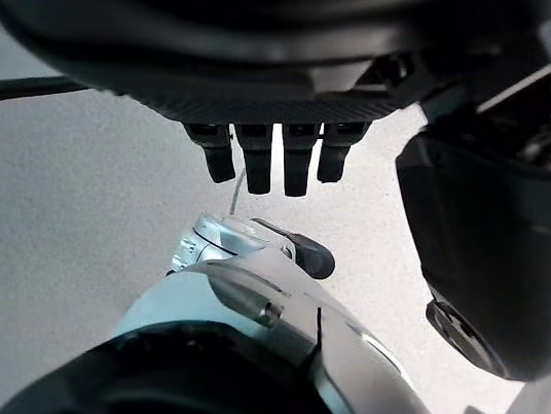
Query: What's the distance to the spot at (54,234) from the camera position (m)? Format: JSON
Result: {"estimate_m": 0.651}
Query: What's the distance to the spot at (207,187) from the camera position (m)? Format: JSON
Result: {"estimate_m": 0.614}
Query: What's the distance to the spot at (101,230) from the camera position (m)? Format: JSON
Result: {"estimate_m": 0.638}
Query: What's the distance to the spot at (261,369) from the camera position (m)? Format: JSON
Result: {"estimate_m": 0.105}
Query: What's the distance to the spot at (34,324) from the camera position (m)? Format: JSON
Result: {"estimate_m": 0.663}
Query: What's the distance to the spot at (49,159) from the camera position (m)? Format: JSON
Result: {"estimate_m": 0.649}
